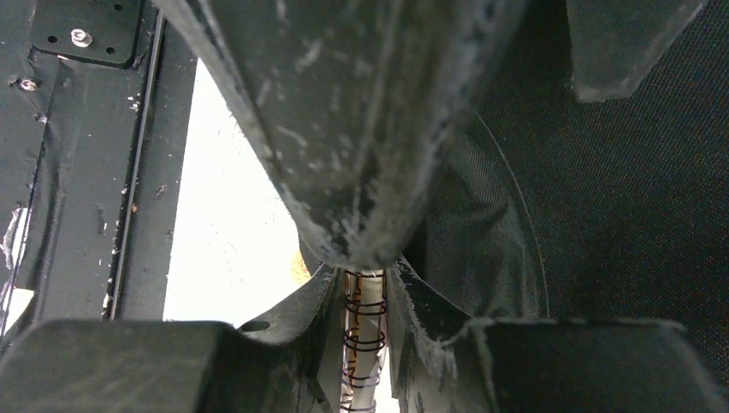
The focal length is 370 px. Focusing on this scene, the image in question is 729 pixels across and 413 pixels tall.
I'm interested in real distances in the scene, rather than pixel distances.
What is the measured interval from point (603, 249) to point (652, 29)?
0.319 ft

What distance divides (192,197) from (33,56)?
0.163 m

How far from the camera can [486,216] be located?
188 mm

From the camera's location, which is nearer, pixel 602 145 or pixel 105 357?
pixel 105 357

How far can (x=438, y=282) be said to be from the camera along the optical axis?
0.182 m

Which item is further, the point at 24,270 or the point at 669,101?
the point at 24,270

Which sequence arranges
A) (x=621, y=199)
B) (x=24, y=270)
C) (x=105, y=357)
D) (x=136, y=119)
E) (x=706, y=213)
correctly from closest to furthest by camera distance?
(x=105, y=357) → (x=706, y=213) → (x=621, y=199) → (x=24, y=270) → (x=136, y=119)

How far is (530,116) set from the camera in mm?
172

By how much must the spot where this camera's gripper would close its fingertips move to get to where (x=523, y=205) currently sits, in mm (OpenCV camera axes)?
(79, -21, 37)

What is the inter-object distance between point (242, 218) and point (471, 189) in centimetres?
21.2

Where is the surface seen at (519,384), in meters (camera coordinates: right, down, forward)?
(0.012, 0.014, 0.030)

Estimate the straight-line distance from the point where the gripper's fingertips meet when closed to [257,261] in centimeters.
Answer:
20.3

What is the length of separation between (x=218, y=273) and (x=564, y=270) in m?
0.262

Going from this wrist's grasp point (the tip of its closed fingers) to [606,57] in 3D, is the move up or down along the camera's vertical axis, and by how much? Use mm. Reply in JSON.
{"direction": "up", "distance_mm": 58}

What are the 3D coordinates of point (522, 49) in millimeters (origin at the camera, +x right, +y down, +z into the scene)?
(71, -74, 170)

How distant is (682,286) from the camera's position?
0.133 m

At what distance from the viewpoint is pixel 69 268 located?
0.284 meters

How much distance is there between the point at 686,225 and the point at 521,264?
72 millimetres

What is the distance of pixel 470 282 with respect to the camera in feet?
0.625

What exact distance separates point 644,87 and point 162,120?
1.117ft

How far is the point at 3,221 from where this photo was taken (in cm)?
27.2

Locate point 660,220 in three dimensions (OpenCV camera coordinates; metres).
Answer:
(0.108, 0.004, 0.136)

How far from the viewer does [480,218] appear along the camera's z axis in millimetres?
187

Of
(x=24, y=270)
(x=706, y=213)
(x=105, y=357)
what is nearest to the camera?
(x=105, y=357)

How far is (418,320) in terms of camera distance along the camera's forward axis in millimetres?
76

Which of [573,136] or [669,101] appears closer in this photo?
[669,101]

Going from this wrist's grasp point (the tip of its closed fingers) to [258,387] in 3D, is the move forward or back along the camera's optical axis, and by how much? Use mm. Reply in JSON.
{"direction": "back", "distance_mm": 111}
